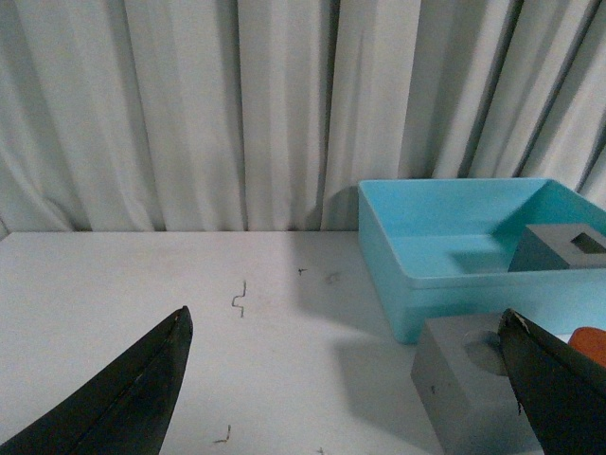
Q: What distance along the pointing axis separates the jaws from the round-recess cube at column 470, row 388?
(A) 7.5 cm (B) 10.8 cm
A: (B)
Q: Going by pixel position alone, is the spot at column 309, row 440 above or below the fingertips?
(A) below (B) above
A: (A)
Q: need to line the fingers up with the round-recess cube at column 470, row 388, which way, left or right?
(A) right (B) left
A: (A)
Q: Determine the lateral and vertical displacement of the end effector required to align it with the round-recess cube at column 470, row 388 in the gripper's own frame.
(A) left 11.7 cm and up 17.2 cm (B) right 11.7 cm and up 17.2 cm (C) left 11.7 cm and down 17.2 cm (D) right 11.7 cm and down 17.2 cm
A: (D)
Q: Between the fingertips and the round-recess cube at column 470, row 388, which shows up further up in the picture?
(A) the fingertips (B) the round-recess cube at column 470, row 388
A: (A)
